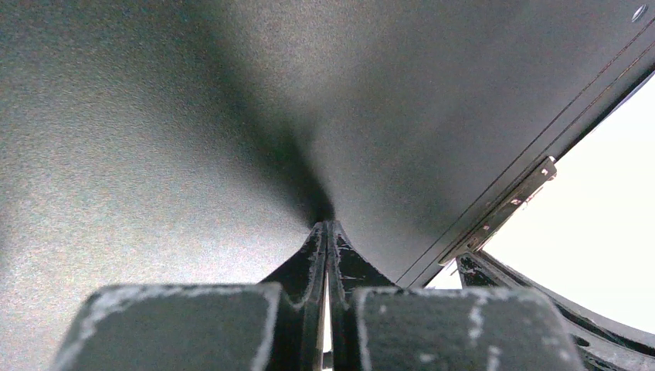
Question: Checking: how far is the spot at pixel (x=362, y=227) from my camera right now?
[a] 0.060 m [b] 0.036 m [c] 0.165 m [d] 0.099 m
Answer: c

Question: Estimate depth: the spot at pixel (x=588, y=322).
[a] 0.168 m [b] 0.090 m
Answer: a

Question: Say which is more distant from the camera: the clip at (x=507, y=209) or the spot at pixel (x=298, y=179).
[a] the spot at pixel (x=298, y=179) [b] the clip at (x=507, y=209)
Answer: b

